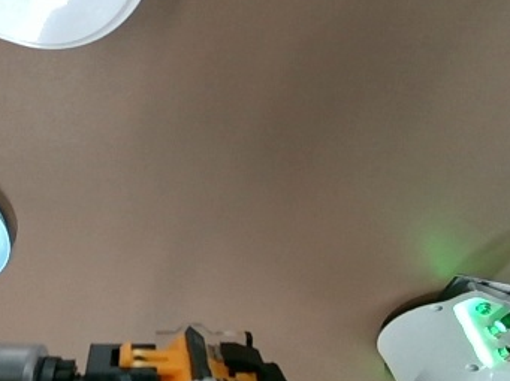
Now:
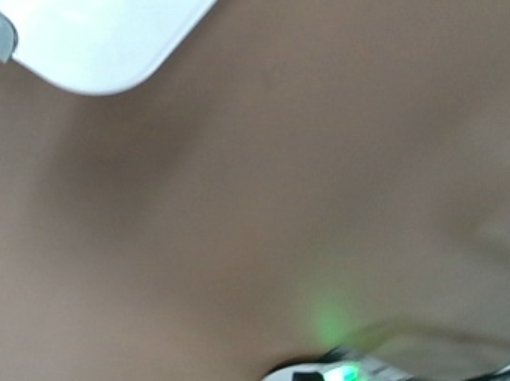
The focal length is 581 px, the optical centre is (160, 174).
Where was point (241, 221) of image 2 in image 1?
[309, 161]
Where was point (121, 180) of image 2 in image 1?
[159, 150]
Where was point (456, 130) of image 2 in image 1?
out of view
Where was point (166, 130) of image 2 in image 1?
[193, 79]
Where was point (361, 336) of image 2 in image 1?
[482, 258]
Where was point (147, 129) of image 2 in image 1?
[170, 83]
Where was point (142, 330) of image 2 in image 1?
[231, 311]
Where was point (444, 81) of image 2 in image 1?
out of view
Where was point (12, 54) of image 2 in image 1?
out of view
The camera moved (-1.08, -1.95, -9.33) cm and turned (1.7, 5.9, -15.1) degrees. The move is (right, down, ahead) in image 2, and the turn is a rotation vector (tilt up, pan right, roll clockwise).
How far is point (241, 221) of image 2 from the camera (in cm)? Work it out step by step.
In image 1: (309, 161)
Lens distortion: small
Corrected for the turn = (309, 161) rotated by (-1.7, -5.9, 15.1) degrees = (243, 209)
Parallax in y = 209 - 221 = -12 px
Pixels from centre = 209 - 174 = 35 px
Depth = (focal length × move down - pixels from centre × move ahead) / parallax = (581 × (-1.95) - 35 × (-9.33)) / (-12) = (-1132.95 - (-326.55)) / (-12) = -806.4 / (-12) = 67.2 cm
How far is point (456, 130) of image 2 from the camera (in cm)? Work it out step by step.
In image 1: out of view, so can't triangulate
Depth by eye ≈ 57.0 cm
